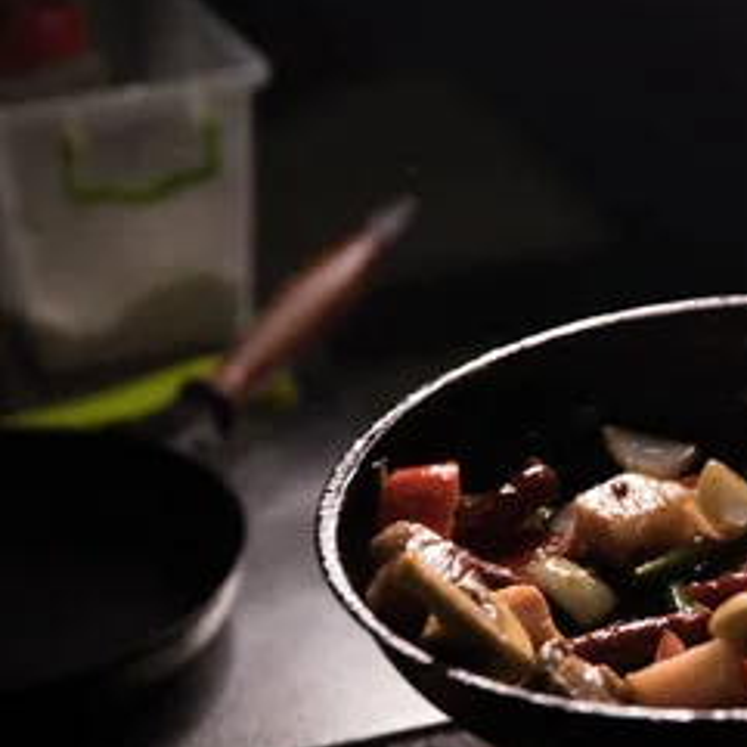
1. the camera and the spot at 32,643 less than 280 centimetres apart?
yes
2. Which has the larger distance to the camera, the spot at 144,702 or the spot at 528,370?
the spot at 144,702
3. How far is the onion piece seen at 698,680 from me, looking through this camera? Round it.
roughly 86 centimetres
4. From this vantage point, how far off is the mushroom slice seen at 463,615? Round it.
roughly 86 centimetres
5. Distance of the spot at 543,550 from the lens? Round it.
roughly 96 centimetres
